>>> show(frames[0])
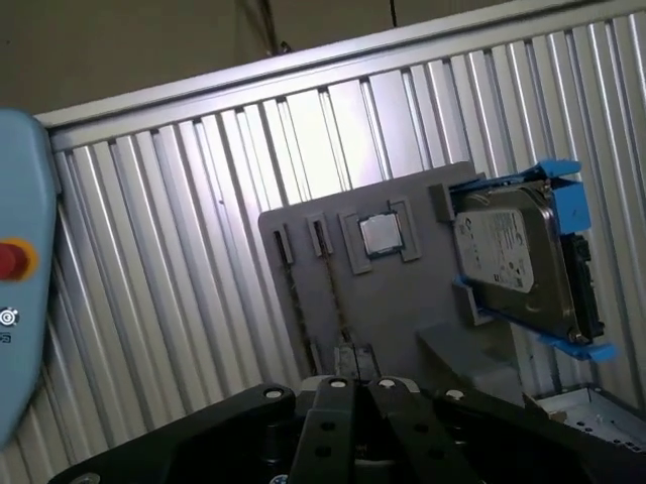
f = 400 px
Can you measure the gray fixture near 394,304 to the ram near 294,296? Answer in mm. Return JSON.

{"value_mm": 93}

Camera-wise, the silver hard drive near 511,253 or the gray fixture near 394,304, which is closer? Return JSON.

{"value": "silver hard drive"}

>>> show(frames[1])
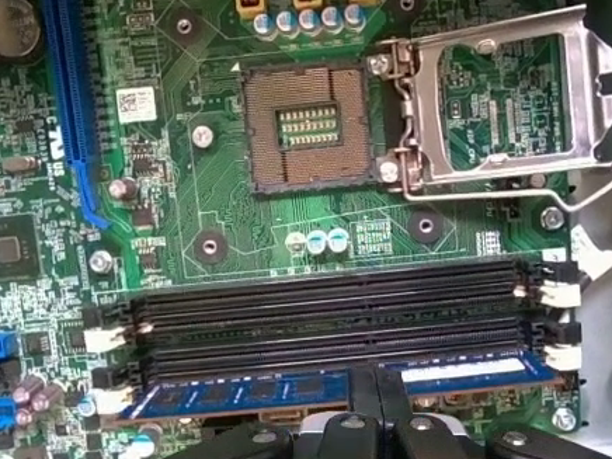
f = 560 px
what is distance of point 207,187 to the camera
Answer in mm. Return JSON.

{"value_mm": 193}

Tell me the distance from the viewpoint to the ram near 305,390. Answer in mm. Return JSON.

{"value_mm": 178}

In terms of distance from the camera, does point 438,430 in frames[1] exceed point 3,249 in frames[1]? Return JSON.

{"value": false}

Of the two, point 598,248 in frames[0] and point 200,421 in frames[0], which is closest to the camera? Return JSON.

{"value": "point 200,421 in frames[0]"}

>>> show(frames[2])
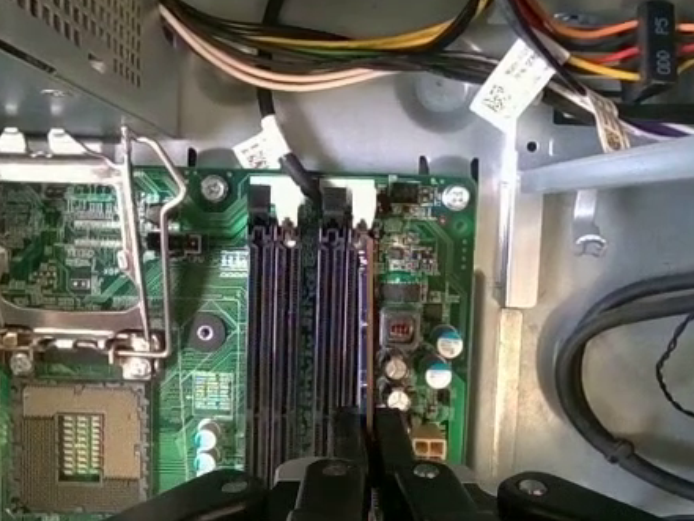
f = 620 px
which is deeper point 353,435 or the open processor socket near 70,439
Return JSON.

{"value": "open processor socket near 70,439"}

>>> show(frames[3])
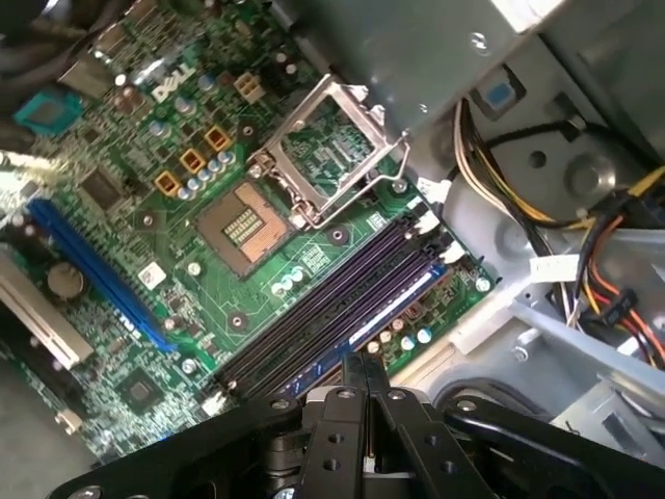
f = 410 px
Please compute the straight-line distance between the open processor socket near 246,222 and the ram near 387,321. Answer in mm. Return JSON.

{"value_mm": 93}

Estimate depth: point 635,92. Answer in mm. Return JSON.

{"value_mm": 200}

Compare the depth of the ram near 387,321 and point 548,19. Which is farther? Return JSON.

{"value": "ram near 387,321"}

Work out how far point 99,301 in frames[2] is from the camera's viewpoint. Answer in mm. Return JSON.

{"value_mm": 184}

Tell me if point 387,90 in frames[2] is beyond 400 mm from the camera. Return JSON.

{"value": false}

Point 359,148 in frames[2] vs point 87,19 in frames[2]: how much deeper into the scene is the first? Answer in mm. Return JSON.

{"value_mm": 78}

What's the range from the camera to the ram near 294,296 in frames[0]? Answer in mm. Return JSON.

{"value_mm": 367}

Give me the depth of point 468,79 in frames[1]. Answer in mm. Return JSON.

{"value_mm": 184}

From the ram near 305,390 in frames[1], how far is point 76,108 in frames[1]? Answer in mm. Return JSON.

{"value_mm": 119}

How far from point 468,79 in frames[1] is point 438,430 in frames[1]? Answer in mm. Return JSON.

{"value_mm": 118}

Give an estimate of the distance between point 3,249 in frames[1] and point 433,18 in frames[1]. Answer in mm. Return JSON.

{"value_mm": 168}

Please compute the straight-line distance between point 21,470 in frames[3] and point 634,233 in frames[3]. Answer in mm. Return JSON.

{"value_mm": 314}

